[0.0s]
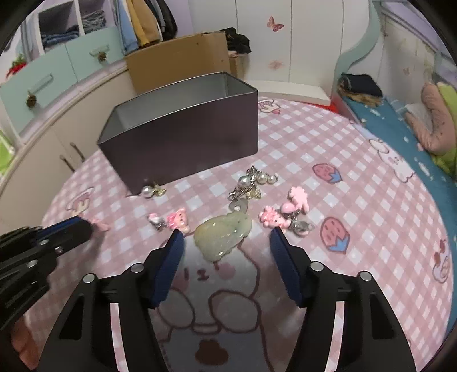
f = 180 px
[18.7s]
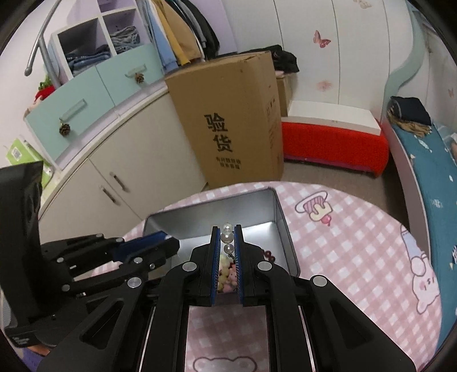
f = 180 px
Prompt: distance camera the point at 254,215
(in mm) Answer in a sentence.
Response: That's 201 mm.

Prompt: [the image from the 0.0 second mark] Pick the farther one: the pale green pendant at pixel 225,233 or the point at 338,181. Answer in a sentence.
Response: The more distant is the point at 338,181.

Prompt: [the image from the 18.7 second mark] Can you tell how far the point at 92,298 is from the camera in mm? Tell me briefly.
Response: Somewhere near 65 mm.

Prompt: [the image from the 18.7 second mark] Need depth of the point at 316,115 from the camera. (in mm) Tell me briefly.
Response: 947 mm or so.

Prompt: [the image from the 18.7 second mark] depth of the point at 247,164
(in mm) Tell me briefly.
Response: 925 mm or so.

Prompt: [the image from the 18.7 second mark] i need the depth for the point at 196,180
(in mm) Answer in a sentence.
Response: The point at 196,180 sits about 1128 mm away.

